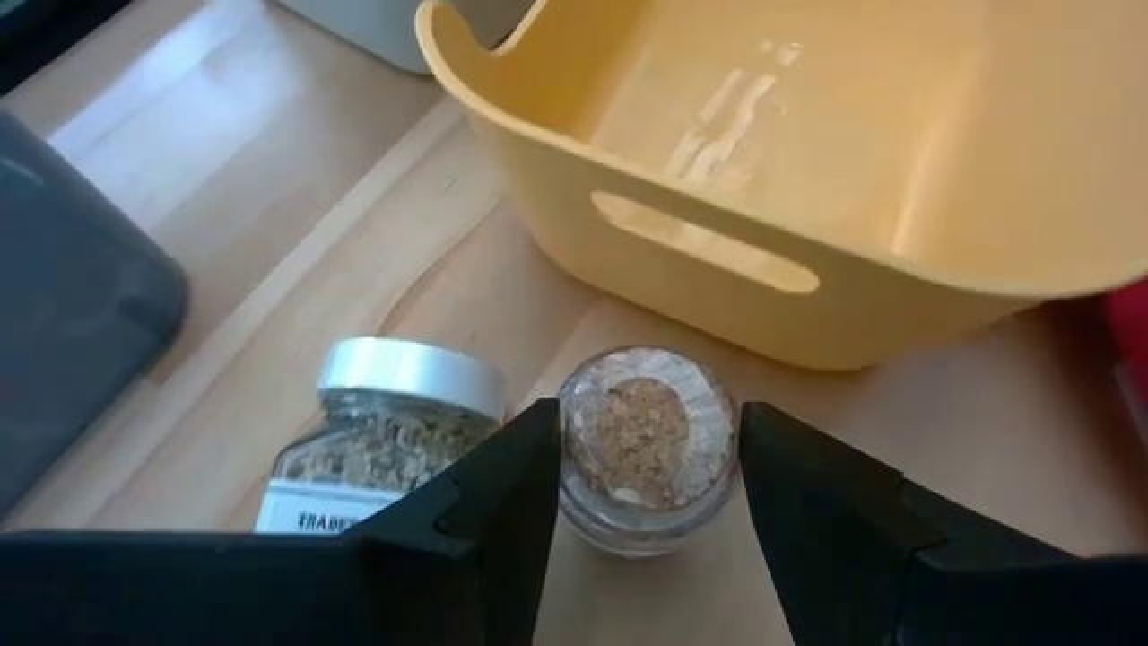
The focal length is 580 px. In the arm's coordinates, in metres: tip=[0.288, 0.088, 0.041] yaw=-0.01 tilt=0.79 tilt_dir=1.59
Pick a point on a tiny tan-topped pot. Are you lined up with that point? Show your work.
Tiny tan-topped pot: pixel (648, 447)
Where the gripper would land, going straight down: (633, 430)
Offset right in the picture ≈ 0.002 m
Offset up in the picture ≈ -0.005 m
Picture right, in the arm's axes = (cos(yaw), sin(yaw)) = (cos(-0.01), sin(-0.01)) = (1.000, -0.010)
Picture up, in the arm's axes = (-sin(yaw), cos(yaw)) = (0.010, 1.000)
Move = offset right · picture right + offset up · picture up = 0.002 · (1.000, -0.010) + (-0.005) · (0.010, 1.000) = (0.002, -0.005) m
New position = tip + move = (0.288, 0.088) + (0.002, -0.005) = (0.290, 0.083) m
Distance to move = √(0.002² + (-0.005)²) = 0.005 m
Lined up (within 0.02 m)? 0.005 < 0.02, so yes
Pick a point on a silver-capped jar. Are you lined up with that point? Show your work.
Silver-capped jar: pixel (388, 440)
Where the gripper would land, going straight down: (633, 430)
Offset right in the picture ≈ -0.051 m
Offset up in the picture ≈ 0.001 m
Picture right, in the arm's axes = (cos(yaw), sin(yaw)) = (cos(-0.01), sin(-0.01)) = (1.000, -0.010)
Picture up, in the arm's axes = (-sin(yaw), cos(yaw)) = (0.010, 1.000)
Move = offset right · picture right + offset up · picture up = -0.051 · (1.000, -0.010) + 0.001 · (0.010, 1.000) = (-0.051, 0.002) m
New position = tip + move = (0.288, 0.088) + (-0.051, 0.002) = (0.237, 0.090) m
Distance to move = √((-0.051)² + 0.002²) = 0.051 m
Lined up (within 0.02 m)? 0.051 ≥ 0.02, so no
